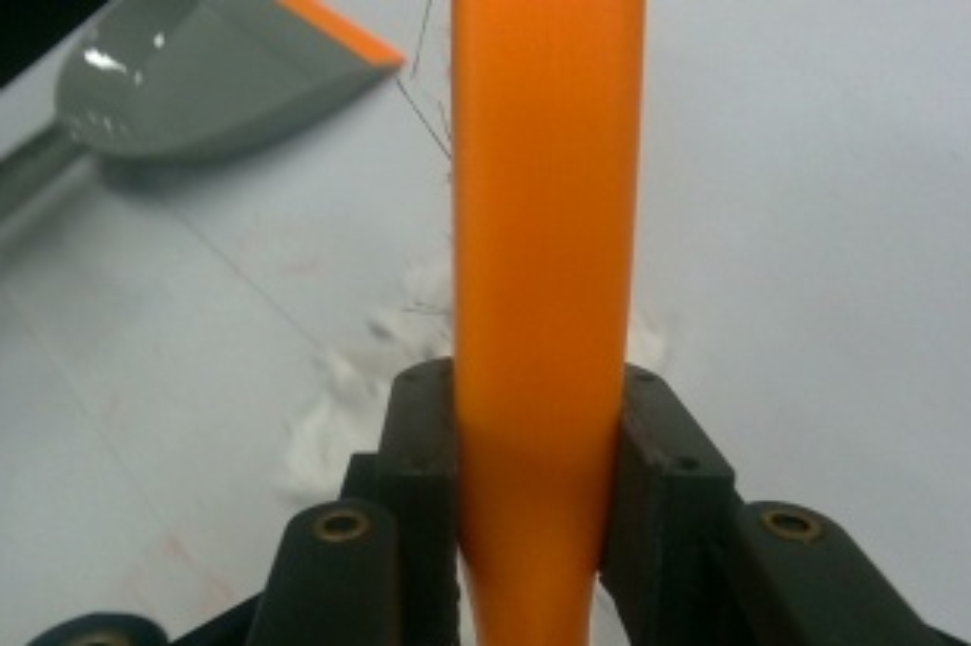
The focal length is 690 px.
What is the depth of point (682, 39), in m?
0.295
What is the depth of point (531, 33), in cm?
7.5
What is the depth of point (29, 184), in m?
0.343
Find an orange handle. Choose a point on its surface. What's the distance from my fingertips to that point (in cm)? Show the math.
Where the fingertips would meet: at (516, 417), depth: about 11.2 cm
Orange handle: at (543, 55), depth: about 7.6 cm
Ahead = object depth - fingertip depth = 7.6 - 11.2 = -3.6 cm
Right of the fingertips: about 0.0 cm
Down from the fingertips: about -4.2 cm
Straight-line distance = sqrt(ahead^2 + right^2 + down^2) = sqrt((-3.6)^2 + 0.0^2 + (-4.2)^2) = 5.5 cm
